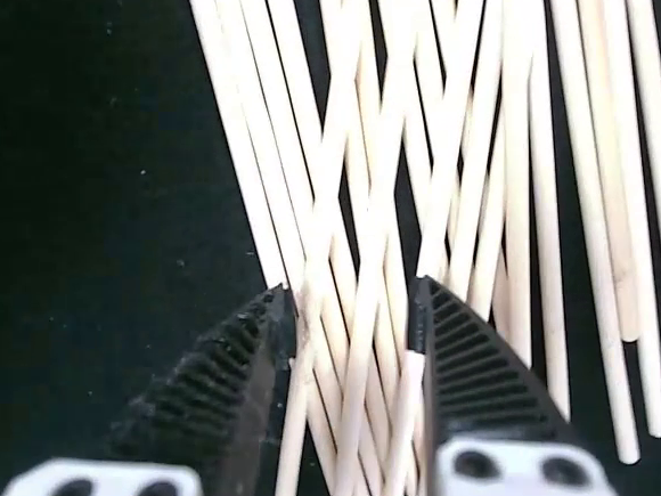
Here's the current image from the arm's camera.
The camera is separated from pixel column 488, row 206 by 143 mm.
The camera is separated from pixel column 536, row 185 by 143 mm.
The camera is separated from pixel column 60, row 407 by 143 mm.
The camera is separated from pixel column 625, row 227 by 149 mm.
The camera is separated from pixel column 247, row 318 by 117 mm.
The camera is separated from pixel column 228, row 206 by 134 mm.
